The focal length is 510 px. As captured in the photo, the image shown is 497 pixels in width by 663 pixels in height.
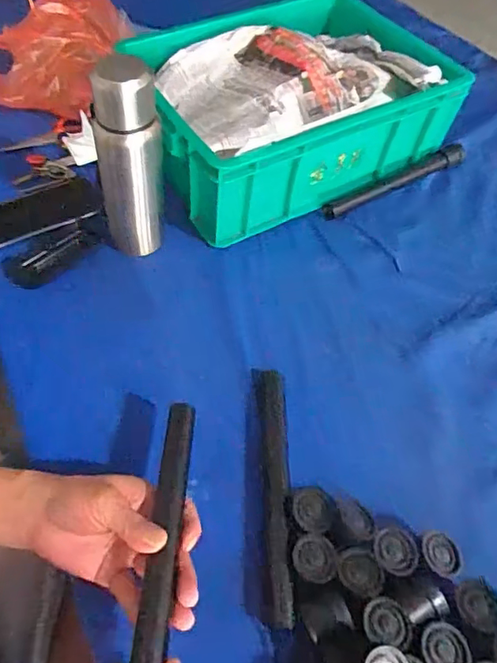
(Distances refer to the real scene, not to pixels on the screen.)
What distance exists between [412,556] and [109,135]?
46.3cm

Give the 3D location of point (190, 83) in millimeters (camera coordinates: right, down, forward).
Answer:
(-80, -349, 667)

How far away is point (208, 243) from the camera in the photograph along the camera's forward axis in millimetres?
645

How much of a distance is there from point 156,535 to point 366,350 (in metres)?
0.305

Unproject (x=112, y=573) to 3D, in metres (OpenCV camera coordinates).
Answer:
(-0.111, 0.192, 0.433)

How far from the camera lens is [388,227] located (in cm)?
67.1

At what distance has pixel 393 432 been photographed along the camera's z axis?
543 mm

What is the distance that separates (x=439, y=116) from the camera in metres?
0.663

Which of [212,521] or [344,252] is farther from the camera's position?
[344,252]

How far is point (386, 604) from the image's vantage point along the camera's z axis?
0.441 m

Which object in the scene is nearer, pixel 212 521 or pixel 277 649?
pixel 277 649

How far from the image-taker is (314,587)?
17.65 inches

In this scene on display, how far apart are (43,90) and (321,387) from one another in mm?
601

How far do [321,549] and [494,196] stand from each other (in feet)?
1.741

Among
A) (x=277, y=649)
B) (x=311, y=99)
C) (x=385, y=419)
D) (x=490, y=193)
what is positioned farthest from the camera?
(x=490, y=193)

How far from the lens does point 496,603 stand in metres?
0.444

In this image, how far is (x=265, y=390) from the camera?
53.5 centimetres

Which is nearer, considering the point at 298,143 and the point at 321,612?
the point at 321,612

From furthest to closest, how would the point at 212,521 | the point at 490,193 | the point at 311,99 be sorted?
the point at 490,193 > the point at 311,99 > the point at 212,521

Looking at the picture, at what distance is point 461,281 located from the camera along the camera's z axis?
63.9cm

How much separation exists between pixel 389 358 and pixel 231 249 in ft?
0.748

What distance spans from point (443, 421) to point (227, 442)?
219mm

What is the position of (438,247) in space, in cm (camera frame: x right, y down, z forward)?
(23.9, -11.1, 66.3)
